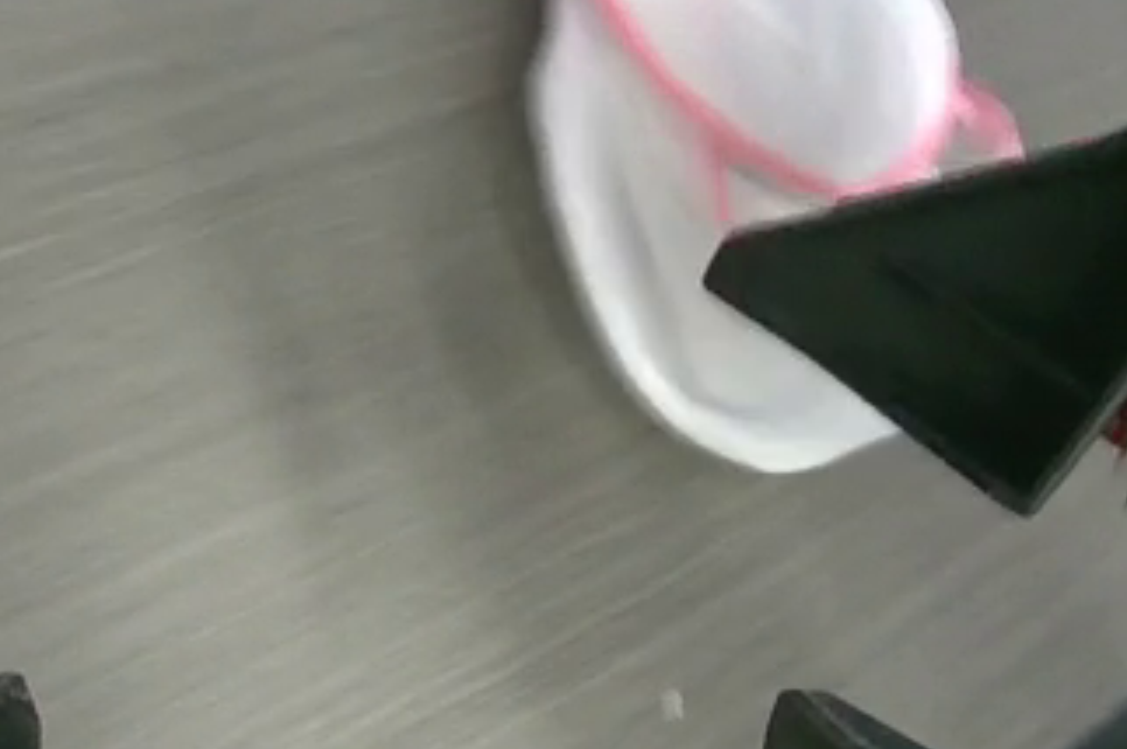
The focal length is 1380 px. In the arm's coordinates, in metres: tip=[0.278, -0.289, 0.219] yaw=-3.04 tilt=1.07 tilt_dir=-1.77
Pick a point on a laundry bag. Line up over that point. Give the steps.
Laundry bag: pixel (747, 64)
Going straight down, the gripper lands at: (19, 697)
Gap right in the picture ≈ 0.189 m
Gap up in the picture ≈ 0.182 m
Picture right, in the arm's axes = (cos(yaw), sin(yaw)) = (cos(-3.04), sin(-3.04)) = (-0.995, -0.101)
Picture up, in the arm's axes = (-sin(yaw), cos(yaw)) = (0.101, -0.995)
Move = gap right * picture right + gap up * picture up = 0.189 * (-0.995, -0.101) + 0.182 * (0.101, -0.995) = (-0.170, -0.200) m
New position = tip + move = (0.278, -0.289) + (-0.170, -0.200) = (0.108, -0.489) m
Distance to move = sqrt((-0.170)^2 + (-0.200)^2) = 0.262 m
Lined up already (within 0.02 m)? 0.262 >= 0.02, so no
